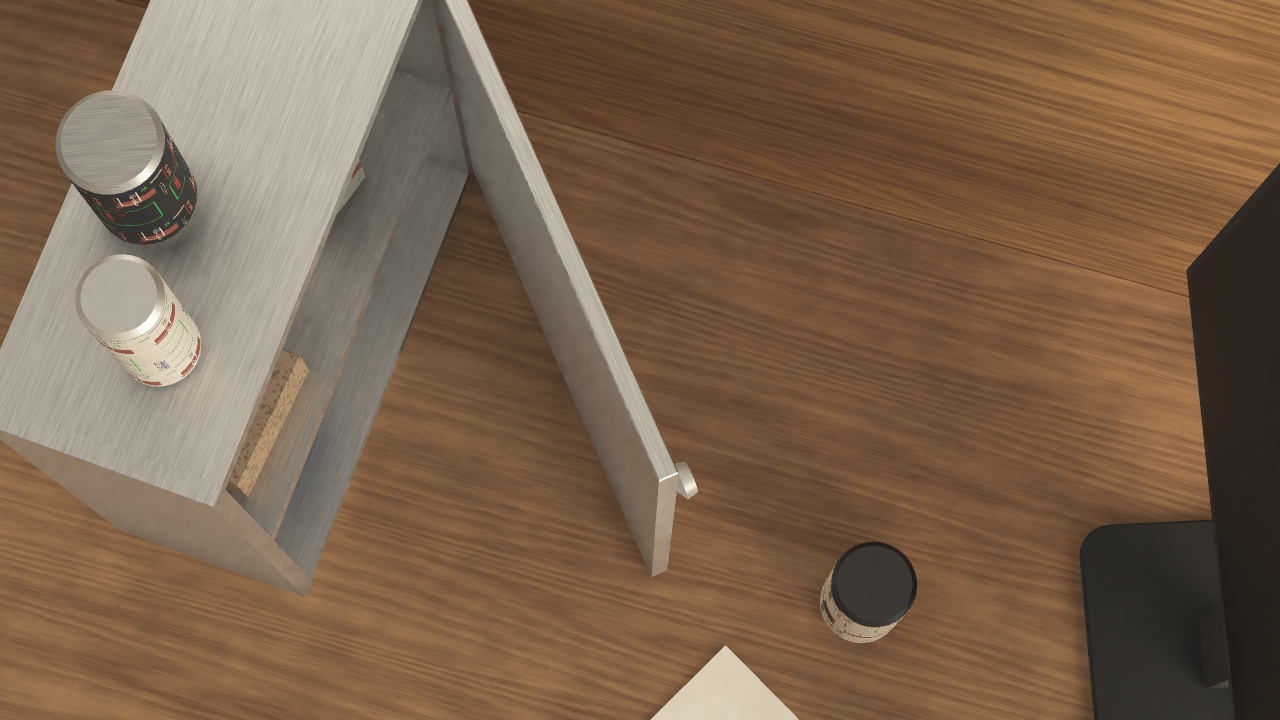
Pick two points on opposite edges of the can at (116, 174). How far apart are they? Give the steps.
Physical span ≈ 6.4 cm
Edges: (84, 199), (169, 136)
Span in pixels = √((169 − 84)² + (199 − 136)²) = 106 px
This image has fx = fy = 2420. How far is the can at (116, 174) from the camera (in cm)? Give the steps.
Depth = focal length × physical span / span in pixels = 2420 × 6.4 / 106 = 146.1 cm
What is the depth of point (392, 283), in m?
2.02
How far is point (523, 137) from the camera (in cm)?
158.9
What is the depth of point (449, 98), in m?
1.84
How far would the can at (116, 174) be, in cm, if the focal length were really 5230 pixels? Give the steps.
Depth = focal length × physical span / span in pixels = 5230 × 6.4 / 106 = 315.8 cm
